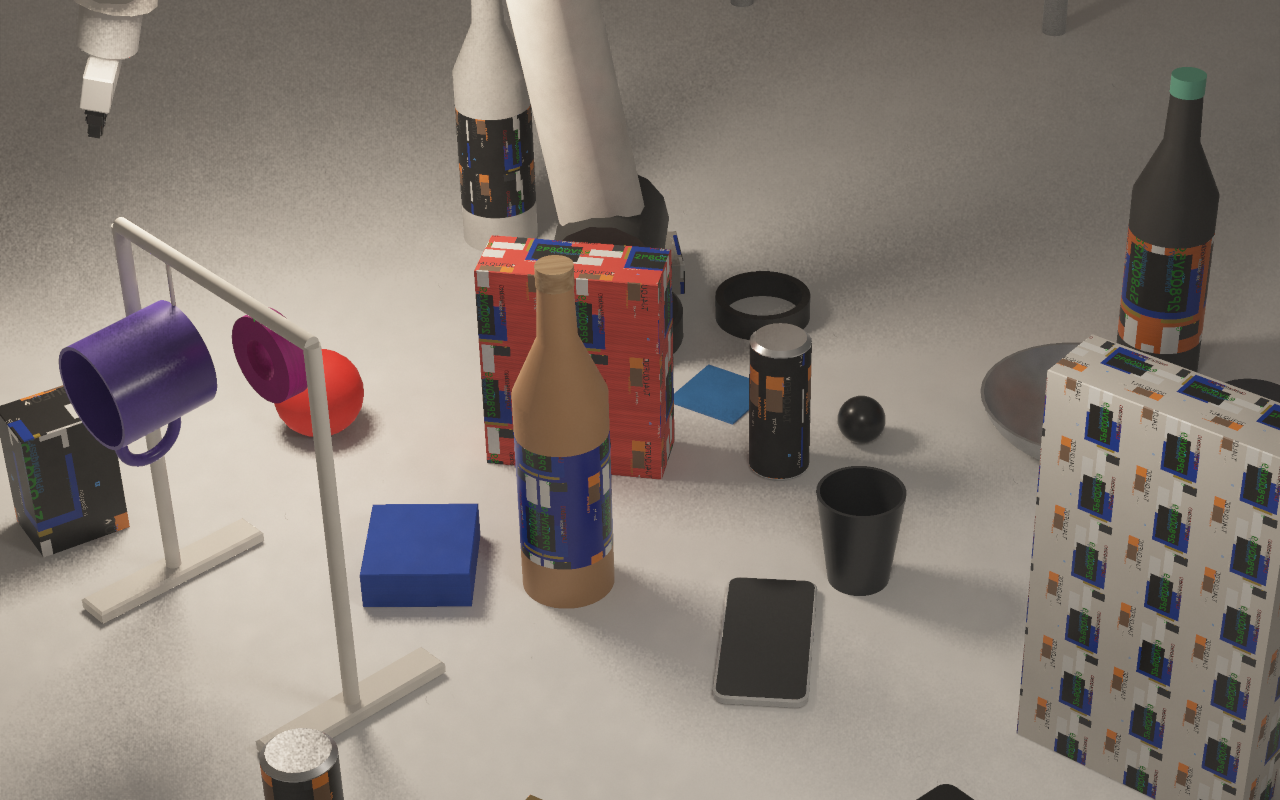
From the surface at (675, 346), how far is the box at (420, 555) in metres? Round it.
0.4 metres
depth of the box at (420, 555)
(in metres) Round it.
Maybe 2.0 metres.
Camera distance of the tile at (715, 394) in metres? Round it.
About 2.2 metres from the camera.
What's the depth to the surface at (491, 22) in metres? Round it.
Estimated at 2.3 metres.
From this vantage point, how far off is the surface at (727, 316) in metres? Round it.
About 2.3 metres.
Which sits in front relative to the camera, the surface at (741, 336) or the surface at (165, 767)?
The surface at (165, 767) is in front.
